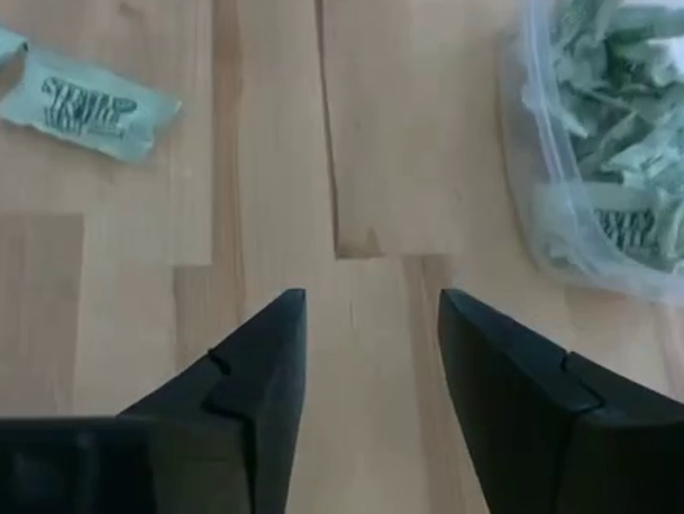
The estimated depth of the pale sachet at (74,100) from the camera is 0.181 meters.
